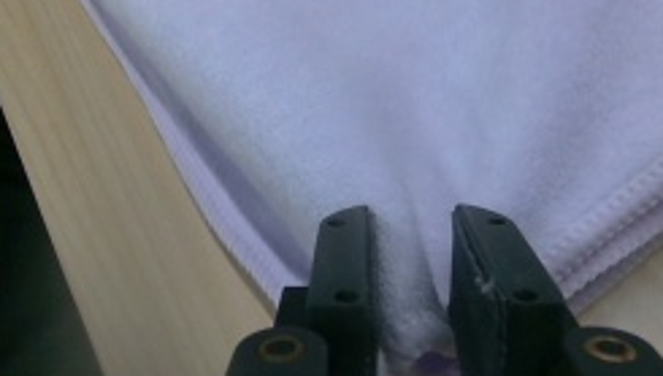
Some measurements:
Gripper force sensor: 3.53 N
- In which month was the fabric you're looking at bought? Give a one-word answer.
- Unknown
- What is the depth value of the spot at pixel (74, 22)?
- About 0.241 metres
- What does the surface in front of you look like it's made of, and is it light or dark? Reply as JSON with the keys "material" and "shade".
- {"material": "wood", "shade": "light"}
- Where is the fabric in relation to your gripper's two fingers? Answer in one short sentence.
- A corner of the fabric is between my gripper's two fingers, and the rest spreads out beyond them.
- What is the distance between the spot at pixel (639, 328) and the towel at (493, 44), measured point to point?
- About 0.077 metres
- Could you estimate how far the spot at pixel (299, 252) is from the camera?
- About 0.134 metres
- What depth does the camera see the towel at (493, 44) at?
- About 0.150 metres
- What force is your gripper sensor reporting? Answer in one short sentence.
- My gripper force sensor is reporting 3.53 N.
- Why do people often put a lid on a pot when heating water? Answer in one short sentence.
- A lid traps heat, so the water boils sooner.
